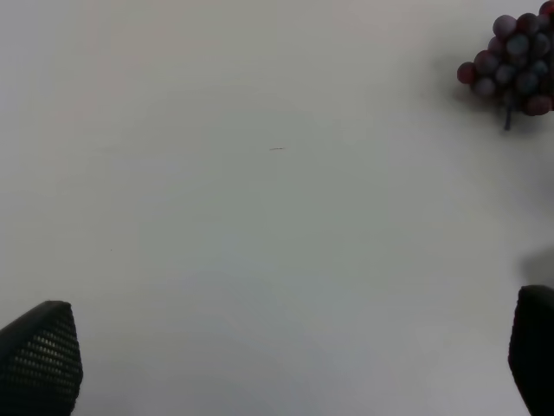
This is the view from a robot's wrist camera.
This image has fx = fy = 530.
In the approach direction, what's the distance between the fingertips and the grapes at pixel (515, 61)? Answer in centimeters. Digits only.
35.4

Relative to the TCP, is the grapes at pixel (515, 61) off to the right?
yep

